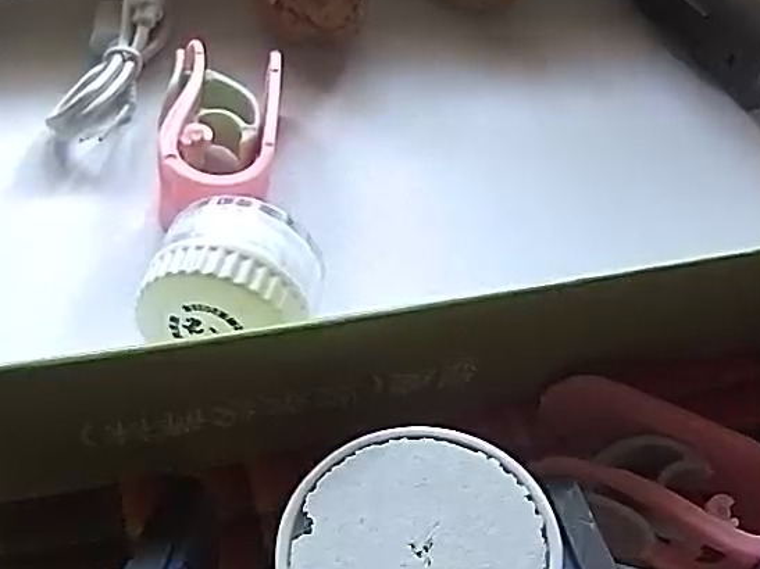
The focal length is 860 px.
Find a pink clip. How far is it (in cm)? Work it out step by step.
Pixel: (216, 131)
Edges: (159, 129), (274, 145)
Size in the image = √((274 - 159)² + (145 - 129)²) = 116 px
Physical size ≈ 2.2 cm
Distance from the camera = focal length × physical size / size in the image = 860 × 2.2 / 116 = 16.3 cm
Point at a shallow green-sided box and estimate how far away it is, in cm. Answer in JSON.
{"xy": [524, 193], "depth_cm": 18.2}
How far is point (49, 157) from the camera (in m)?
0.167
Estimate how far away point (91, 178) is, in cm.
16.5
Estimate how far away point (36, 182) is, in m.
0.162
